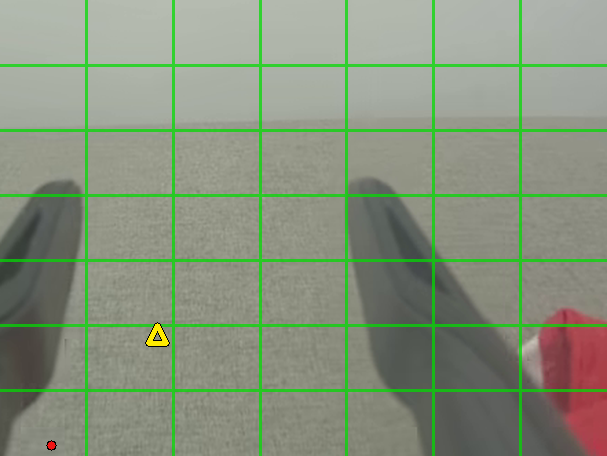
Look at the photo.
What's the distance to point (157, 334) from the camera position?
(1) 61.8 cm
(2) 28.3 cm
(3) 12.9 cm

(2) 28.3 cm

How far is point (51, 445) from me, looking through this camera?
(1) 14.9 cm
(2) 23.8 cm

(2) 23.8 cm

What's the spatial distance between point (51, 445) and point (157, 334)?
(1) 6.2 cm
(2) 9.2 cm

(1) 6.2 cm

